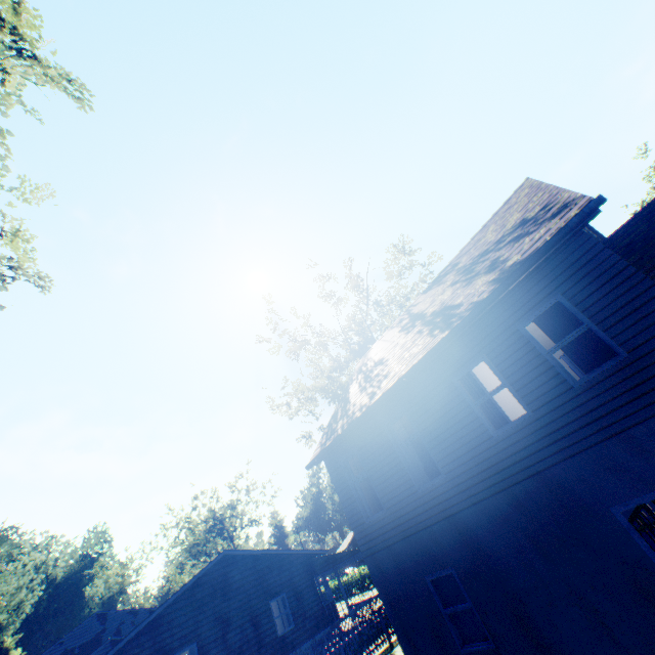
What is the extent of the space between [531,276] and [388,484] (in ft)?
22.5

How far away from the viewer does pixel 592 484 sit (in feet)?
20.1

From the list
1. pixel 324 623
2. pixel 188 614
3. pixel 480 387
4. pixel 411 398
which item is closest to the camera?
pixel 480 387

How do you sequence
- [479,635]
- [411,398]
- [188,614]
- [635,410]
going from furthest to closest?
[188,614], [479,635], [411,398], [635,410]

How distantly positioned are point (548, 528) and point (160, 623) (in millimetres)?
18113

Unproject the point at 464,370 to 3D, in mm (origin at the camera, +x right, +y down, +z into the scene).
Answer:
(3364, 1071, 8062)

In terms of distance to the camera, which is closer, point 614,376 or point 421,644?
point 614,376

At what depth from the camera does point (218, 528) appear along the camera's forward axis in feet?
173

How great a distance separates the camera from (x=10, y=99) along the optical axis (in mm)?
7863

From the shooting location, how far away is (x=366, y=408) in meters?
10.2

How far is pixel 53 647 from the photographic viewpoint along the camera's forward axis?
34.1 m

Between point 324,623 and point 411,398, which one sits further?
point 324,623

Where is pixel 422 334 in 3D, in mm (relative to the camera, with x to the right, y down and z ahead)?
(2965, 208, 10258)

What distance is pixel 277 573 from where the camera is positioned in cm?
1931

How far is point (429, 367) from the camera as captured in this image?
8859 millimetres

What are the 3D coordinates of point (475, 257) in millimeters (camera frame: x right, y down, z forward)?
(4900, -2323, 10852)

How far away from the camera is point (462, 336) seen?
8180 mm

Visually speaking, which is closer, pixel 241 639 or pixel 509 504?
pixel 509 504

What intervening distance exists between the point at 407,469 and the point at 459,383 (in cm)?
298

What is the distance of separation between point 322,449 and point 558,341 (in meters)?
7.81

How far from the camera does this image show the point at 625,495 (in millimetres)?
5770

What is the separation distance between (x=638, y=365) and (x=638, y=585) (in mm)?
3750

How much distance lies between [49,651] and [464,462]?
50948 millimetres
